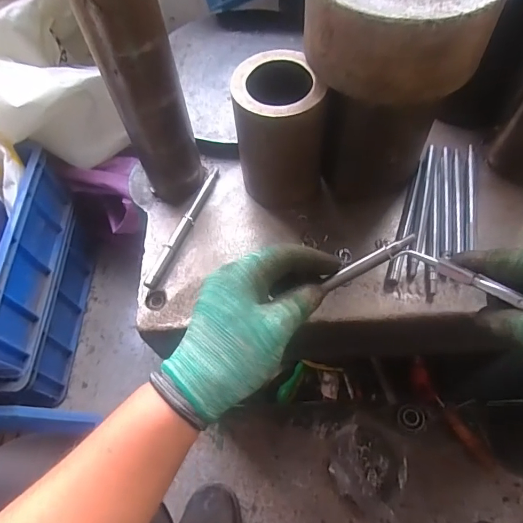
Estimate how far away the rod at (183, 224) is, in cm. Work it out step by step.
Endpoints: (217, 168), (147, 288)
Real span ≈ 15.0 cm
Span in the image = √((217 - 147)² + (288 - 168)²) = 139 px
Focal length ≈ 420 px
Depth = focal length × real span / span in the image = 420 × 15.0 / 139 = 45.3 cm
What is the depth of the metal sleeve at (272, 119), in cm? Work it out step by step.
Endpoints: (272, 49), (294, 207)
Real span ≈ 16.5 cm
Span in the image = √((294 - 272)² + (207 - 49)²) = 160 px
Depth = focal length × real span / span in the image = 420 × 16.5 / 160 = 43.3 cm
